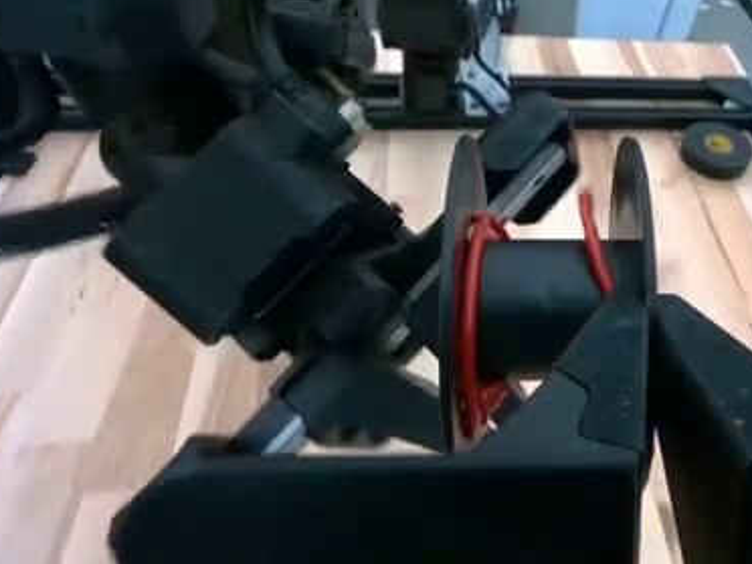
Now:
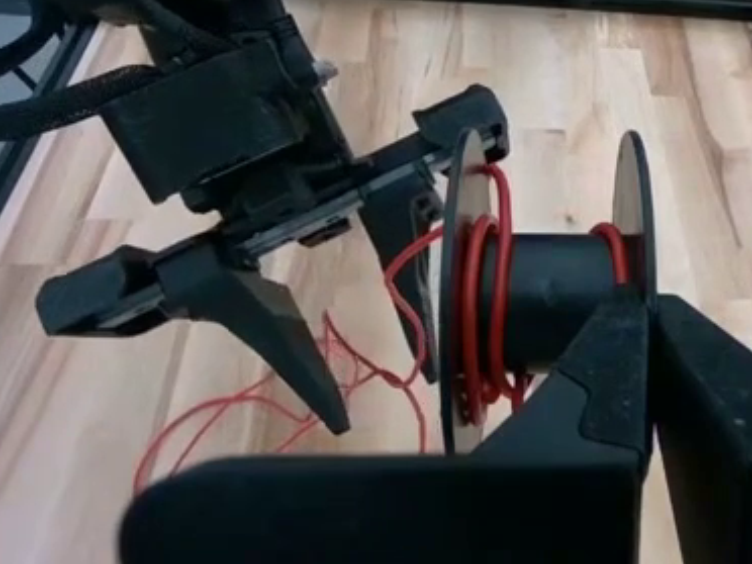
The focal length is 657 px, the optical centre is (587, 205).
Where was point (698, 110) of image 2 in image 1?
hidden
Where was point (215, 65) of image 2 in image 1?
moved
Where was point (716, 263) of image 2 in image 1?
hidden
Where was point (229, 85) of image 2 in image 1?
moved
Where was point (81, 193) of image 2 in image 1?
out of view
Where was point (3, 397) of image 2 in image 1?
out of view
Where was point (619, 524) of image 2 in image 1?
on the gripper
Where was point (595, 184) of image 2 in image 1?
hidden
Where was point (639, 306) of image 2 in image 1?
on the gripper
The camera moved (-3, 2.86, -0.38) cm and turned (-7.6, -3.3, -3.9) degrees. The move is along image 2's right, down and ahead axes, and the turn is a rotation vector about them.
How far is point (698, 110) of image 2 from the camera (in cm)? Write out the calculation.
Same point in image 1: hidden, so can't triangulate
Estimated depth ≈ 62.9 cm
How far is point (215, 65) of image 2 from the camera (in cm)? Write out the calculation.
Same point in image 1: it moved, so can't triangulate
Estimated depth ≈ 20.5 cm
